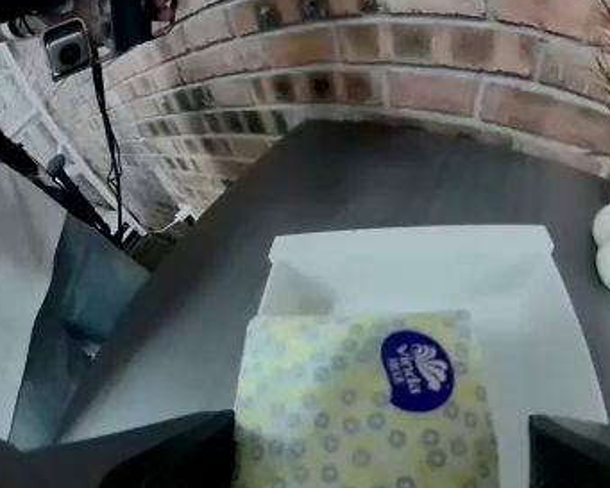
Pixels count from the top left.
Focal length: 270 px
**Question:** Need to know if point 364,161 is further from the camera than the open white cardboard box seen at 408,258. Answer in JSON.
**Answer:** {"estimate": true}

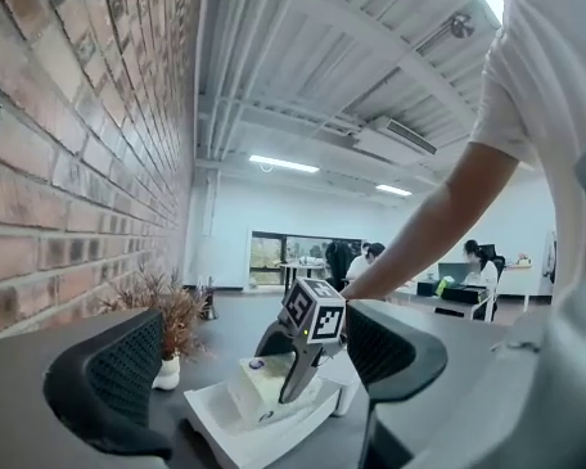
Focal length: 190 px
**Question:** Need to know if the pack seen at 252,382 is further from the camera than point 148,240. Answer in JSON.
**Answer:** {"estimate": false}

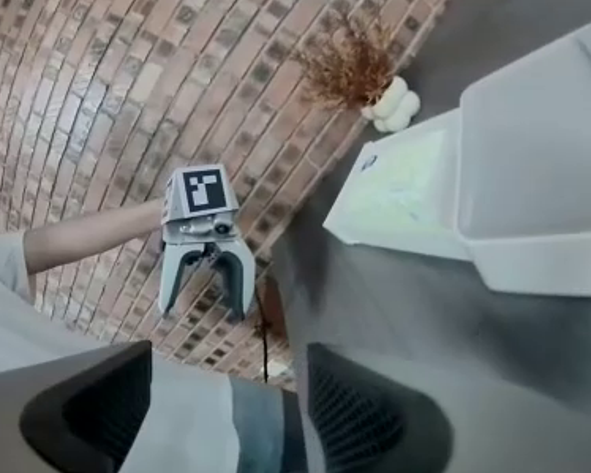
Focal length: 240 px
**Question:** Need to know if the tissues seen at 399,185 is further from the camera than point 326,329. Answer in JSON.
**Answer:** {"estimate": false}

